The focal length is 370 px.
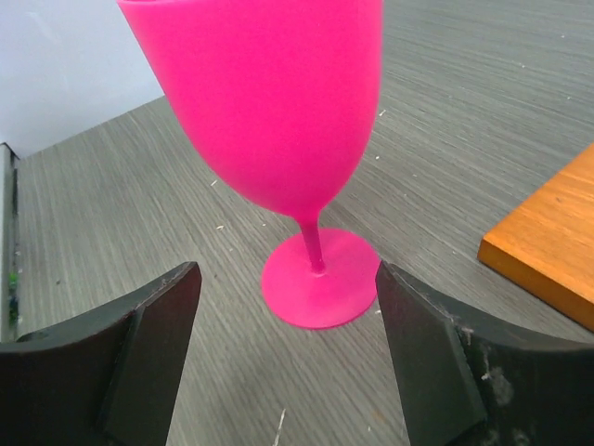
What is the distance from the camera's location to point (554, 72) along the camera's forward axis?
32.7cm

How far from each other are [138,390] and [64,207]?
0.303m

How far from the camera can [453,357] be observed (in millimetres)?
79

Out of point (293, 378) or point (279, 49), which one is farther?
point (293, 378)

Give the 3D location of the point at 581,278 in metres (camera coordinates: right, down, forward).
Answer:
(0.137, 0.024, 0.171)

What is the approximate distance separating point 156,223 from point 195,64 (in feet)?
0.708

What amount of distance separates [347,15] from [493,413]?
0.095 metres

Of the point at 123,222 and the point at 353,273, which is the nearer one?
the point at 353,273

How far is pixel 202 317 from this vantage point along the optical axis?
8.77 inches

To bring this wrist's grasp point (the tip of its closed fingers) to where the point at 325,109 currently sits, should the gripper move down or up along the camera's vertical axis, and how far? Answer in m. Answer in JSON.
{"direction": "up", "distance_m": 0.053}

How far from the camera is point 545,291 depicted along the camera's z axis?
0.181 meters

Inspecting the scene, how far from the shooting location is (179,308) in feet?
0.410

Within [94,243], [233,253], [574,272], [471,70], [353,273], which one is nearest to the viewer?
[574,272]

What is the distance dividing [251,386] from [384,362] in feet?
0.228

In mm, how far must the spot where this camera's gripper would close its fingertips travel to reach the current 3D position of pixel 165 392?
62

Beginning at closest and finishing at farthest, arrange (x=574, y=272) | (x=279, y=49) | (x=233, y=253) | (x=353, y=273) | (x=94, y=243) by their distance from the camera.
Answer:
(x=279, y=49)
(x=574, y=272)
(x=353, y=273)
(x=233, y=253)
(x=94, y=243)

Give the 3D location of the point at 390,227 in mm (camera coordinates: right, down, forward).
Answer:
(65, 0, 242)

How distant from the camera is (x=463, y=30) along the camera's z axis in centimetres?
42.3

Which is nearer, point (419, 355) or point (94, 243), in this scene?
point (419, 355)

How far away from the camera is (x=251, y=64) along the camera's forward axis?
9.5 centimetres

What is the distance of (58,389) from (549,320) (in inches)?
8.15

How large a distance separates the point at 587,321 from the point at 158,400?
0.191m

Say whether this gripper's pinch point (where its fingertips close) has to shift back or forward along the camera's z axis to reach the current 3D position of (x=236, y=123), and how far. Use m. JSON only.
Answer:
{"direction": "back", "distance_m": 0.039}

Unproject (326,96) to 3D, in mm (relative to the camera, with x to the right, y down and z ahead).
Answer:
(10, -38, 106)

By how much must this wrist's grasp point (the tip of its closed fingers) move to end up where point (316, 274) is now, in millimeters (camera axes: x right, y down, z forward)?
(17, 11, 76)

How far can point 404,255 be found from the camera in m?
0.224

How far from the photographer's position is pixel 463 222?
0.763ft
